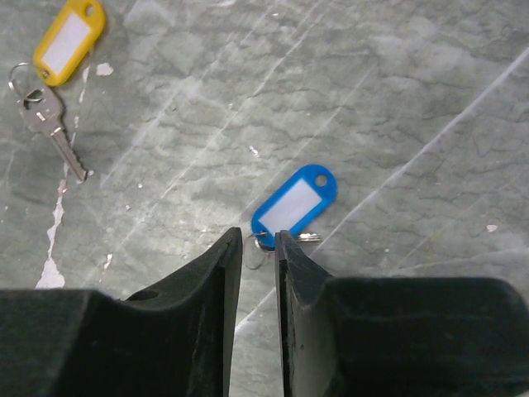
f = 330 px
1. Scanning upward from the bottom edge of the image, which of the small key at pixel x=41, y=115 or the blue tag at pixel x=309, y=190 do you hit last?
A) the small key
B) the blue tag
A) the small key
2. For someone standing behind the camera and looking the same way, is the yellow tag at pixel x=74, y=32 to their right or left?
A) right
B) left
B) left
3. If the arm picks up objects in order from the left of the image to the right, which does it grab first, the blue tag at pixel x=309, y=190 or the small key at pixel x=41, y=115?
A) the small key
B) the blue tag
A) the small key
4. If a caption for this image read 'the yellow tag at pixel x=74, y=32 is on the left, the blue tag at pixel x=309, y=190 is on the right', would the caption contain an error?
A) no
B) yes
A) no
5. If someone viewed this photo upside down, would the yellow tag at pixel x=74, y=32 look higher than the small key at pixel x=41, y=115 to them?
A) yes
B) no
B) no
